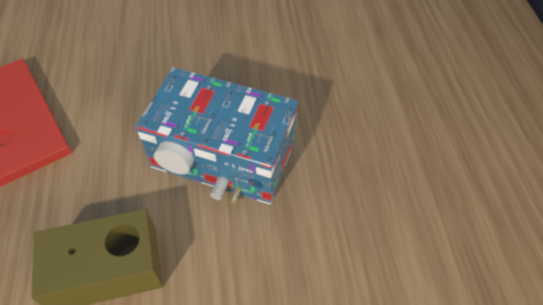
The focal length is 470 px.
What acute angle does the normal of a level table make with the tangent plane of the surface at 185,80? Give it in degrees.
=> 90
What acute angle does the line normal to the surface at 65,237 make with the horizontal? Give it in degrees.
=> 90
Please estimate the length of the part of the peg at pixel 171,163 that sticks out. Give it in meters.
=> 0.011
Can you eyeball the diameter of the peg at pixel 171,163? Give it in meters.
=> 0.033
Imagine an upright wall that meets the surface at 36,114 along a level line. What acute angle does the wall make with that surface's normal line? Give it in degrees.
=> 0
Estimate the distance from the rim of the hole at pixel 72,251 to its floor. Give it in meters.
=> 0.005
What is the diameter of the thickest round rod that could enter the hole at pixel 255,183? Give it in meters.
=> 0.014
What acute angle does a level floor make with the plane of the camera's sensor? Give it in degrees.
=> 34
